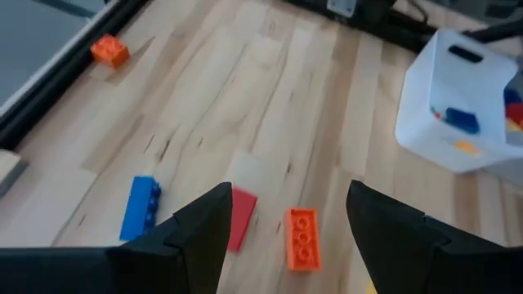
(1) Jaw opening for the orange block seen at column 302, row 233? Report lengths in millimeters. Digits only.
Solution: 36
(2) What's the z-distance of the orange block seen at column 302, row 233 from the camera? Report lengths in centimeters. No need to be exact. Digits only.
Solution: 29
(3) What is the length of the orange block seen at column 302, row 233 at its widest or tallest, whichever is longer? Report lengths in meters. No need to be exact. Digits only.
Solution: 0.06
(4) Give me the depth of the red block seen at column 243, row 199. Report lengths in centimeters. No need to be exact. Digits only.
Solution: 29
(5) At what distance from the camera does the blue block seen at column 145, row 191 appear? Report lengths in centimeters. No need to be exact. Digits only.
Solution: 27
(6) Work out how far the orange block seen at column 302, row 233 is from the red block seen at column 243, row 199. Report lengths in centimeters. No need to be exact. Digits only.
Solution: 8
